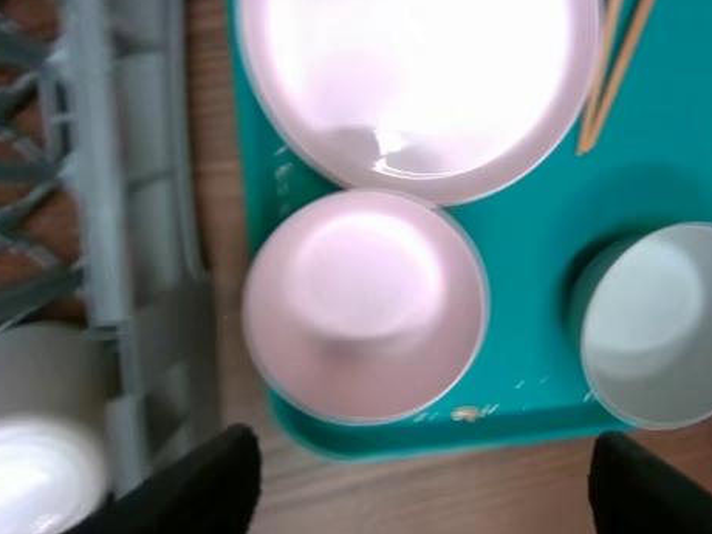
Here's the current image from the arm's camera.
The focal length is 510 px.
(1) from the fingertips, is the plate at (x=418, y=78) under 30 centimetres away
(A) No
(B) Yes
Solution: (B) Yes
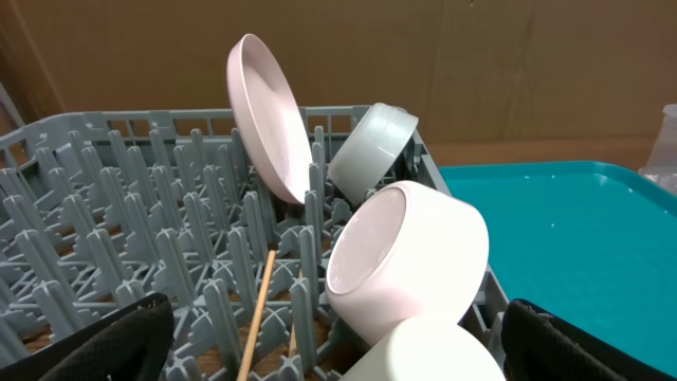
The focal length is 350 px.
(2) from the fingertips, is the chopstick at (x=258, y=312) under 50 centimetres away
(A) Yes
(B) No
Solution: (A) Yes
